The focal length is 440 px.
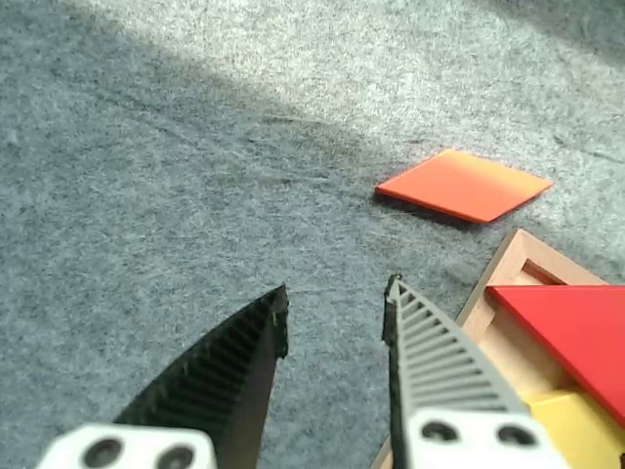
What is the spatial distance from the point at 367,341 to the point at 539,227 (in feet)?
0.296

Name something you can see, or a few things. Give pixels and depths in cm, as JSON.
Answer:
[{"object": "orange parallelogram", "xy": [464, 185], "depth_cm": 18.2}]

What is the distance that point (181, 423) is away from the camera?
3.14 inches

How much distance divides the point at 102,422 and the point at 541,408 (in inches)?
6.92

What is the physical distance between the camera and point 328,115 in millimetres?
188

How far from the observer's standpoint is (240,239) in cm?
18.3

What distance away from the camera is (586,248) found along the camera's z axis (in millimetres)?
194

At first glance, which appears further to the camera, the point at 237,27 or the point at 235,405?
the point at 237,27

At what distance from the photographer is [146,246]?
0.180 m

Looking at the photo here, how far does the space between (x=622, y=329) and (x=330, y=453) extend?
0.128 metres

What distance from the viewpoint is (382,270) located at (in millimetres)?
187

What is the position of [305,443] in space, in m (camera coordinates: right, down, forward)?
(-0.003, 0.085, 0.182)

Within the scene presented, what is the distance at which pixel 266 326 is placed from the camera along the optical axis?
0.373ft

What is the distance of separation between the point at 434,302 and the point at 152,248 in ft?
0.390

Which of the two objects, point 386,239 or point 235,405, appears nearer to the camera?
point 235,405

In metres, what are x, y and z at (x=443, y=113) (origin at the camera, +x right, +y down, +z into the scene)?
(0.057, -0.053, 0.192)

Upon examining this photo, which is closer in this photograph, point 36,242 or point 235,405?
point 235,405

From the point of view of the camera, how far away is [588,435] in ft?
0.588
